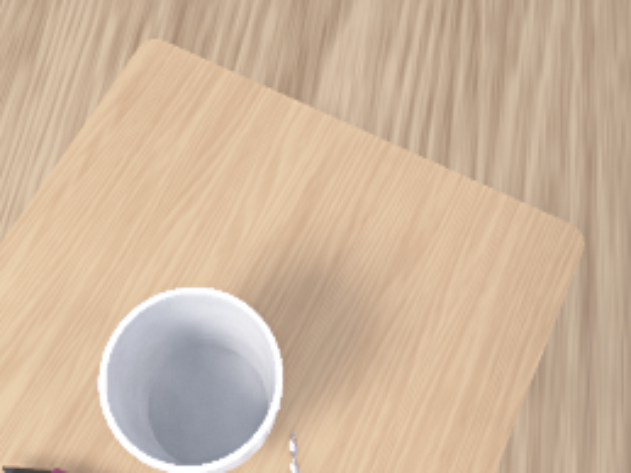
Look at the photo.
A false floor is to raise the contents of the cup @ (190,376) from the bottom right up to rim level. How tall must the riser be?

About 82 mm

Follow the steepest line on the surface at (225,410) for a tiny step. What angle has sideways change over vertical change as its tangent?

About 90°

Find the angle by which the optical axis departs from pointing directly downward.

About 21°

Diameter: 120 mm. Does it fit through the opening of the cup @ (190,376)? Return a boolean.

False

